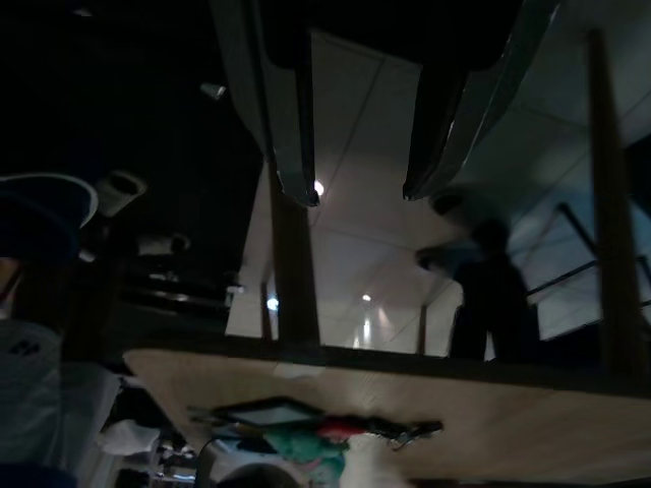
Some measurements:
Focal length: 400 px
Q: Which one is deeper in the image, the keys near 408,435 or point 395,369?
A: the keys near 408,435
Q: depth of point 450,170
A: approx. 8.8 centimetres
Q: Would point 446,114 be more than 4 centimetres from the camera in this shot?
A: yes
Q: How much distance separates the camera from point 322,453?
A: approx. 47.3 centimetres
Q: Please estimate how far the keys near 408,435 lies from point 395,369.
A: approx. 19.4 centimetres
Q: Tell me which of point 308,401 and point 603,171 sits nearer to the lens.
A: point 308,401
